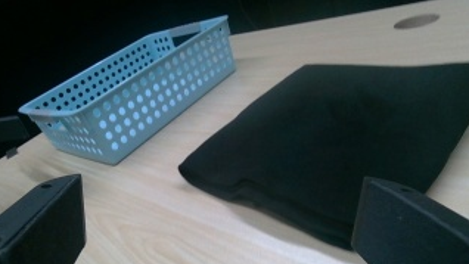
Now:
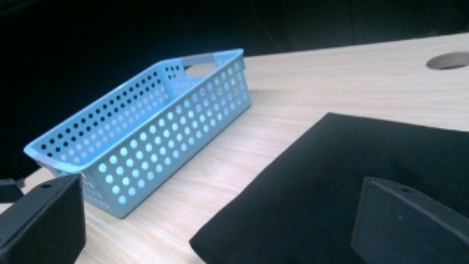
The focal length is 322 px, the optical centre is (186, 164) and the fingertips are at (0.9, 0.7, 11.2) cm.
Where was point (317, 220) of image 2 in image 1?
[292, 136]
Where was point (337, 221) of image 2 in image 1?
[308, 134]
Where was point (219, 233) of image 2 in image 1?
[205, 157]
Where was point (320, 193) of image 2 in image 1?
[295, 118]
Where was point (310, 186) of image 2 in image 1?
[286, 114]
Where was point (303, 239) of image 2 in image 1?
[279, 151]
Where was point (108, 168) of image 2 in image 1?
[102, 114]
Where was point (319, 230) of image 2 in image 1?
[293, 143]
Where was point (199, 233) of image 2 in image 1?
[187, 160]
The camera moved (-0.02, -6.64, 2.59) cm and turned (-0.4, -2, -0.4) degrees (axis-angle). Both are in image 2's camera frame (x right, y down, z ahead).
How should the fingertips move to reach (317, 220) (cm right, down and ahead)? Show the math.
In image 1: (292, 136)
Lens distortion: small
Corrected for the turn = (292, 136) rotated by (0.4, 2, 0.4) degrees = (305, 134)
Parallax in y = 134 - 220 = -86 px
Pixels from centre = 134 - 164 = -30 px
Depth = (focal length * move down - pixels from centre * move ahead) / parallax = (322 * (-6.64) - (-30) * 2.59) / (-86) = (-2138.08 - (-77.7)) / (-86) = -2060.38 / (-86) = 24.0 cm
Right of the camera = (x - centre x) * depth / focal length = (317 - 186) * 24.0 / 322 = 9.8 cm
Down from the camera = (y - centre y) * depth / focal length = (220 - 164) * 24.0 / 322 = 4.2 cm
Offset = (right, down, depth) - fingertips = (9.8, 4.2, 24.0) - (0.9, 0.7, 11.2) = (8.9, 3.5, 12.8) cm
If I closed now, would that point be between the fingertips? no
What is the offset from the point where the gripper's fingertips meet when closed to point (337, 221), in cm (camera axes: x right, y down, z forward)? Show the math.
In image 1: (308, 134)
Lens distortion: small
Corrected for the turn = (308, 134) rotated by (0.4, 2, 0.4) degrees = (321, 132)
Parallax in y = 132 - 221 = -89 px
Pixels from centre = 132 - 164 = -32 px
Depth = (focal length * move down - pixels from centre * move ahead) / parallax = (322 * (-6.64) - (-32) * 2.59) / (-89) = (-2138.08 - (-82.88)) / (-89) = -2055.2 / (-89) = 23.1 cm
Right of the camera = (x - centre x) * depth / focal length = (337 - 186) * 23.1 / 322 = 10.8 cm
Down from the camera = (y - centre y) * depth / focal length = (221 - 164) * 23.1 / 322 = 4.1 cm
Offset = (right, down, depth) - fingertips = (10.8, 4.1, 23.1) - (0.9, 0.7, 11.2) = (9.9, 3.4, 11.9) cm
If I closed now, would that point be between the fingertips? no
